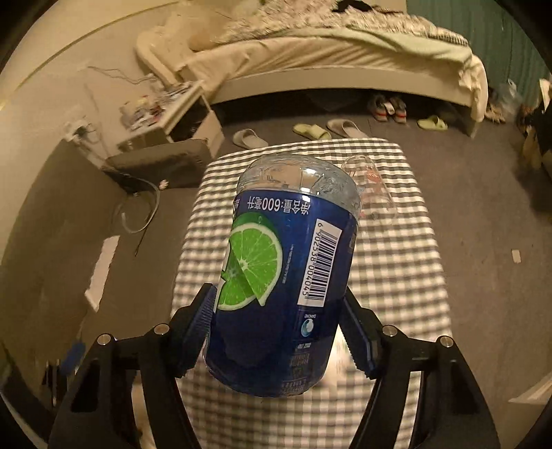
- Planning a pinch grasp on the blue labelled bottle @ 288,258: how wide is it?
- approx. 5.9 centimetres
